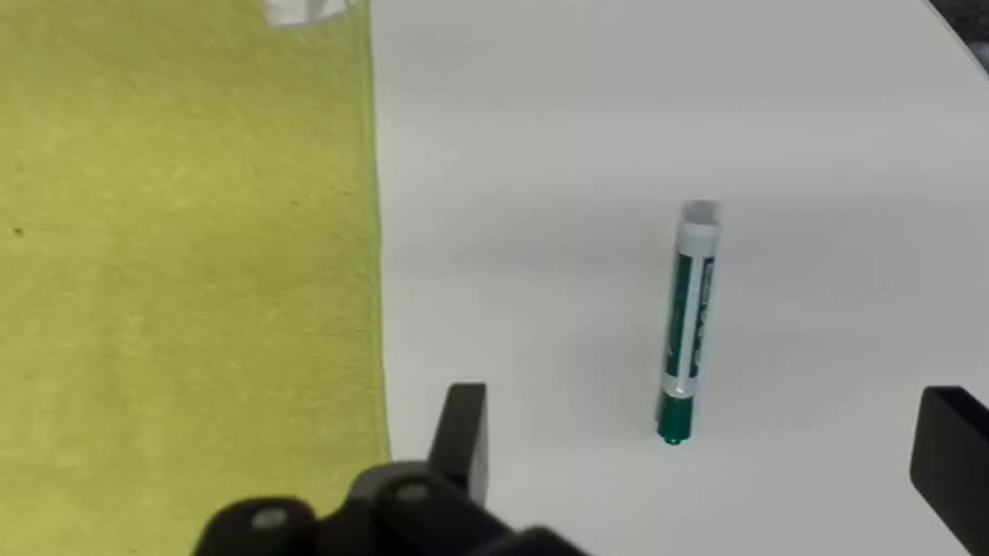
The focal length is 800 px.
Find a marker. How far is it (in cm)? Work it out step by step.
Location: (687, 324)
Edges: (668, 443), (702, 200)
Apparent span = sqrt((702 - 668)^2 + (443 - 200)^2) = 245 px
True span ≈ 13.4 cm
Distance from the camera = focal length * true span / apparent span = 800 * 13.4 / 245 = 43.8 cm
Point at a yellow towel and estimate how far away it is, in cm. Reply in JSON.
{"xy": [121, 285], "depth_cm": 38.0}
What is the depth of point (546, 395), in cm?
42.8
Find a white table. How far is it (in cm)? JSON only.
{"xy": [867, 254], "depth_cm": 42.1}
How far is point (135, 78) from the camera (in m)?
0.354
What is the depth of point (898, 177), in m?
0.408
